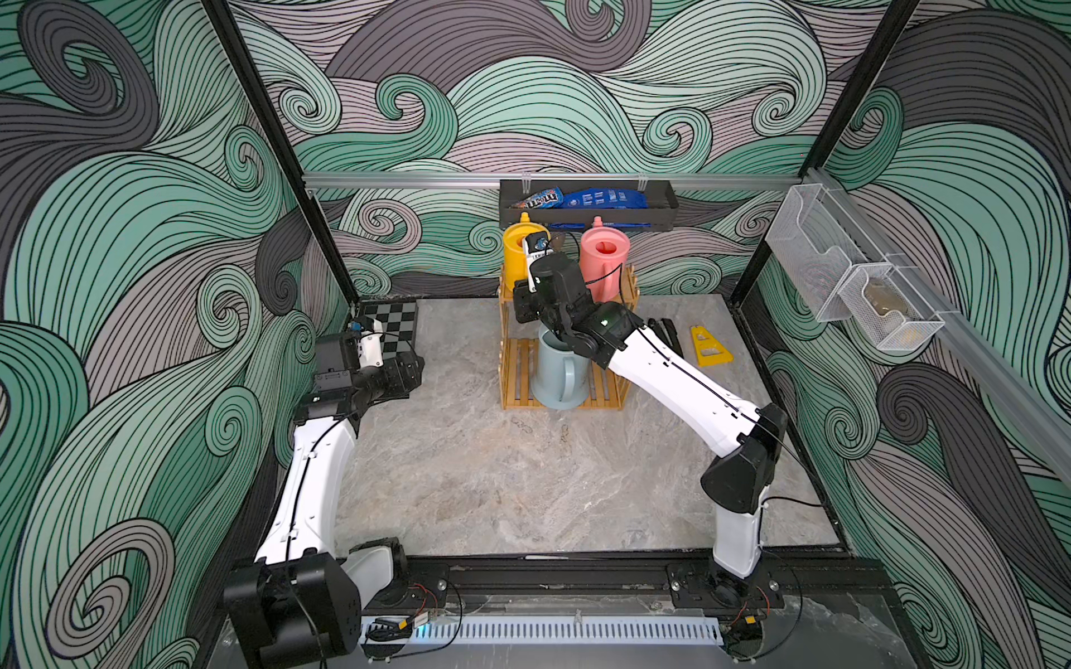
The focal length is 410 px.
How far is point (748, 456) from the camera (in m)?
0.445
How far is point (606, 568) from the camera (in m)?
0.781
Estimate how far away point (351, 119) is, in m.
0.875
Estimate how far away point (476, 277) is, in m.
1.223
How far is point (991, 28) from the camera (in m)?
0.589
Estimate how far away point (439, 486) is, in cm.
87.2
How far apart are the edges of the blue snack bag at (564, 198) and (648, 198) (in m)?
0.199
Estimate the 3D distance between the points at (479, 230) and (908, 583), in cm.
115.5
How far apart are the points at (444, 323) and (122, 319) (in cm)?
69.7
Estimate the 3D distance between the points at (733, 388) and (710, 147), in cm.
58.6
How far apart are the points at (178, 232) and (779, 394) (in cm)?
133.8
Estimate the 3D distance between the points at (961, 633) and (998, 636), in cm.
5.6
